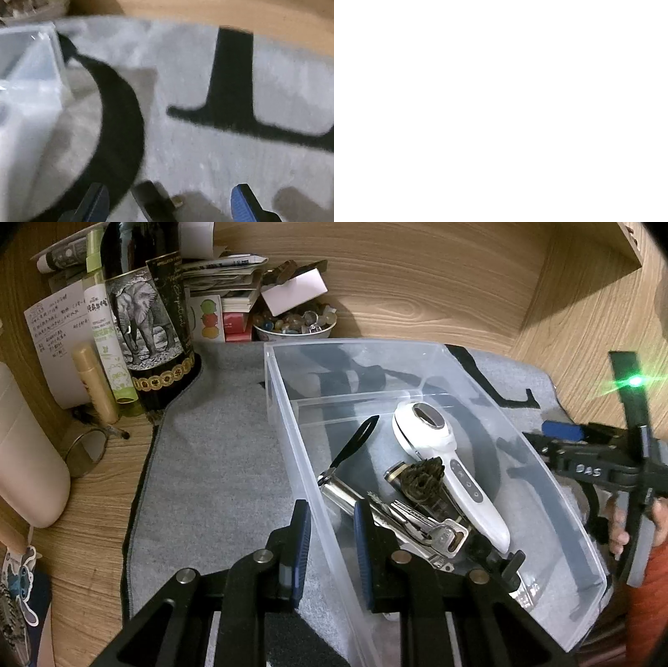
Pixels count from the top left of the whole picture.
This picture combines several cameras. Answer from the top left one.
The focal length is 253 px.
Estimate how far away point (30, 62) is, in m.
0.17
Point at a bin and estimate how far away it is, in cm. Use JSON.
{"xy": [41, 53], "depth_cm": 16.2}
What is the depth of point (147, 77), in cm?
21.7
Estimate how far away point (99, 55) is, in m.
0.23
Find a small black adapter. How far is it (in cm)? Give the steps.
Location: (156, 215)
Edge pixels: (146, 218), (180, 198)
Size in pixels = √((180 − 146)² + (218 − 198)²) = 39 px
Actual size ≈ 2.4 cm
Distance = focal length × actual size / size in pixels = 253 × 2.4 / 39 = 15.6 cm
